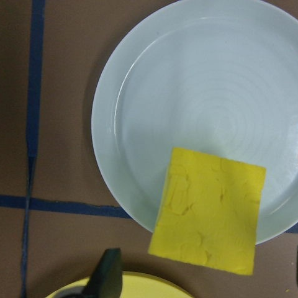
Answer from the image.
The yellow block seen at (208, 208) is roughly 6 cm across.
